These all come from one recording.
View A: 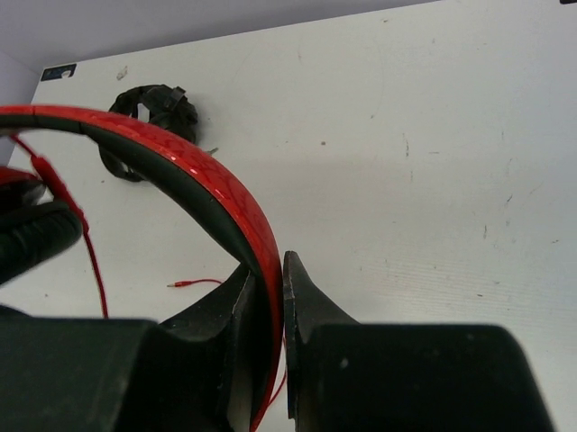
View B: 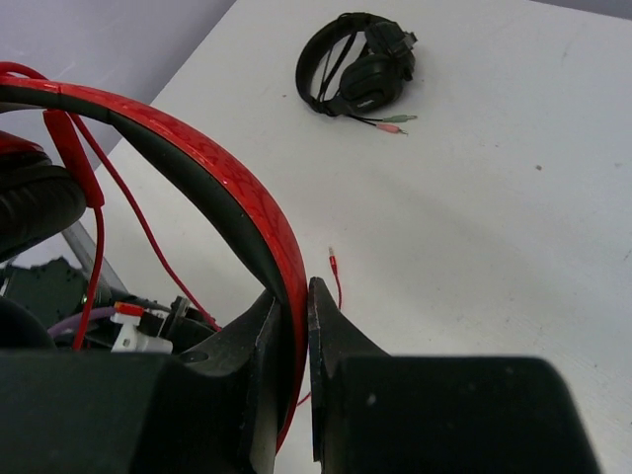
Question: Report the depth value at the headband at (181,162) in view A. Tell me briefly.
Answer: About 103 millimeters from the camera.

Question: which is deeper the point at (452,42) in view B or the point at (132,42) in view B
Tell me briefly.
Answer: That's the point at (132,42) in view B.

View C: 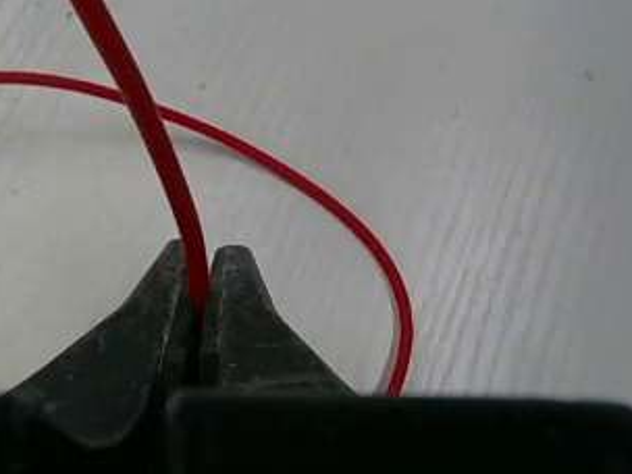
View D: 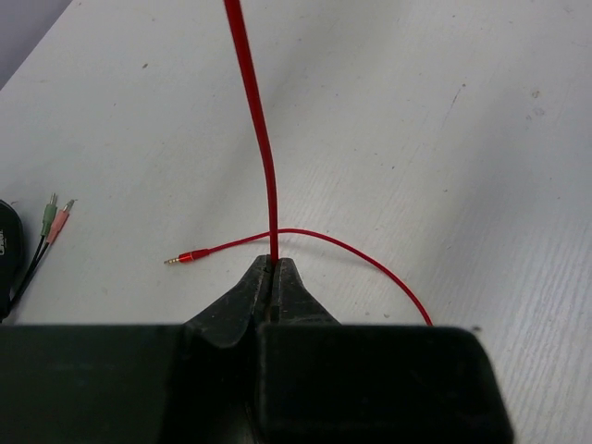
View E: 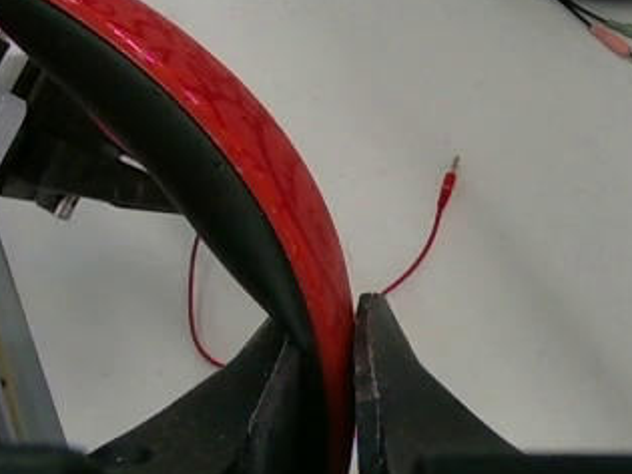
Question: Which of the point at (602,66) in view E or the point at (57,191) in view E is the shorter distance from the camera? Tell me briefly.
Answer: Closer: the point at (57,191) in view E

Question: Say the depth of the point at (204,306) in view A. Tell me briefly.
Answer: The depth is 92 millimeters.

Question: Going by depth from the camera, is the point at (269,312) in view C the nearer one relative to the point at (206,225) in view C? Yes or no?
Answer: yes

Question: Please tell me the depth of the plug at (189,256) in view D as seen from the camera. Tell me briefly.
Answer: Estimated at 293 millimeters.

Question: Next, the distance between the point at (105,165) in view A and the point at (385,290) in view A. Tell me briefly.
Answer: They're about 494 millimeters apart.

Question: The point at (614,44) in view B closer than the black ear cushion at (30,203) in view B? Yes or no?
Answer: no

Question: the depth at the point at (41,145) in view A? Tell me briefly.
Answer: Depth: 729 millimeters.

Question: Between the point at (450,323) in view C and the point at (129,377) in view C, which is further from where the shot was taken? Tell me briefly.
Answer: Probably the point at (450,323) in view C.

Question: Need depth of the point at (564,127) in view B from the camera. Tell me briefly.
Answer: It's 446 millimeters away.

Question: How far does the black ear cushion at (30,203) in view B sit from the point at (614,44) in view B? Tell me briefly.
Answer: They're about 602 millimeters apart.

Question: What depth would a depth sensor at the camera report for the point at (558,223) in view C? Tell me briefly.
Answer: 213 millimeters.

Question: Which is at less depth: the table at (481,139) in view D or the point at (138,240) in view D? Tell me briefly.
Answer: the table at (481,139) in view D

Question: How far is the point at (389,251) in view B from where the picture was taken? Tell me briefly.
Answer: Around 479 millimeters.

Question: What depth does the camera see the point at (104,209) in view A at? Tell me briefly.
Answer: The depth is 607 millimeters.

